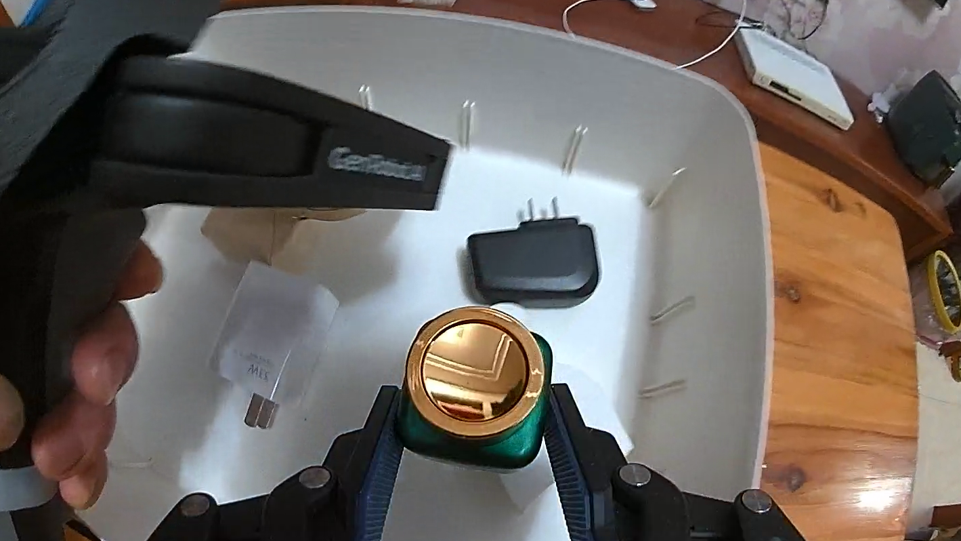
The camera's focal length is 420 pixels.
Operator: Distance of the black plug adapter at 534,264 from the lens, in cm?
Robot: Its depth is about 17.9 cm.
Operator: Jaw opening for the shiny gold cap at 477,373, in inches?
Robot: 1.2 in
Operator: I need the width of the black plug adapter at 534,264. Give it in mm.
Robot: 40 mm
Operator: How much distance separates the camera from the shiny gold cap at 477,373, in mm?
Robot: I'd estimate 92 mm.
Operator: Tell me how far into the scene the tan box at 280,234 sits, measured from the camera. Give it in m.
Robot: Around 0.181 m.
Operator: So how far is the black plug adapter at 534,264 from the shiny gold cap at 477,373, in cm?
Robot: Looks like 9.5 cm.
